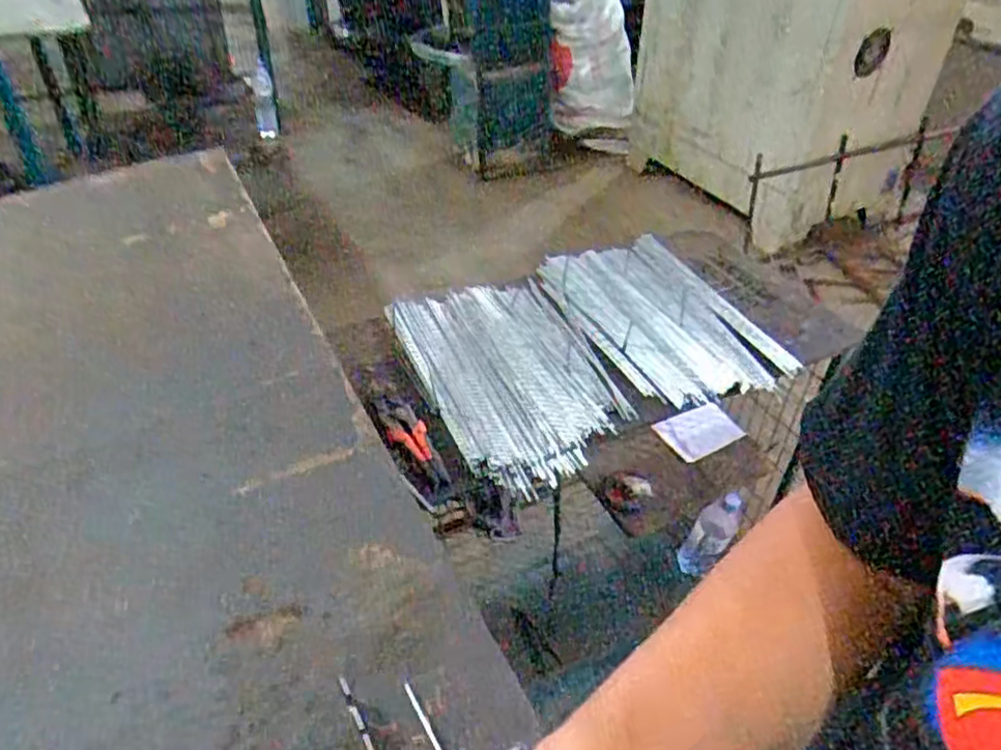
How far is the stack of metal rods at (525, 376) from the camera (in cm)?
104.2
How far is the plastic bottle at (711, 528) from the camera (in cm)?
133.6
